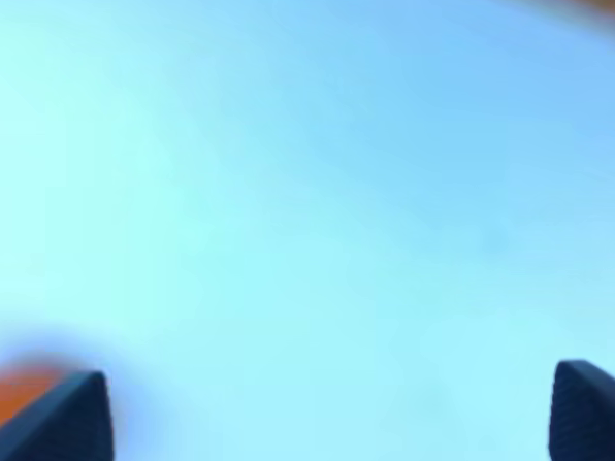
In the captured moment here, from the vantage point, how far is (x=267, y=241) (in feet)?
0.94

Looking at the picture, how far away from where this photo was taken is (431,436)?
0.999 feet

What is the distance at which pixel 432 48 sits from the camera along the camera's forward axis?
0.26 metres

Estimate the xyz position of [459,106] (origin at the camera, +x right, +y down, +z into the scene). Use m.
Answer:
(0.064, -0.052, 0.267)

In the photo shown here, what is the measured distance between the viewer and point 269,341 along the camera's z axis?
298mm

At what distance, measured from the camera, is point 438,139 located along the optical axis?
27.1 centimetres

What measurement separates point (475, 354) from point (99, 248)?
180 mm

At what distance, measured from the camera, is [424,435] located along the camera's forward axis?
30.5cm

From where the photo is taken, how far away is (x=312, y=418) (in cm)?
30.6

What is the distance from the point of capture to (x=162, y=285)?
0.29 meters

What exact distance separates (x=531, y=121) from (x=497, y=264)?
0.210 feet

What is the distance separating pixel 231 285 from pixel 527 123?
0.15 meters

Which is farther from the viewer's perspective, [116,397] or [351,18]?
[116,397]

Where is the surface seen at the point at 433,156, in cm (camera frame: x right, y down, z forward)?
(5.5, -3.2, 27.2)

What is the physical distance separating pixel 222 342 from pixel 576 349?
0.539 ft

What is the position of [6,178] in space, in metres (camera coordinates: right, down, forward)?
(-0.134, -0.023, 0.284)

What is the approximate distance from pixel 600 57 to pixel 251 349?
0.650 feet

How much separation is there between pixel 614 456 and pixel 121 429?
26.6 centimetres

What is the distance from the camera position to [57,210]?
287 mm
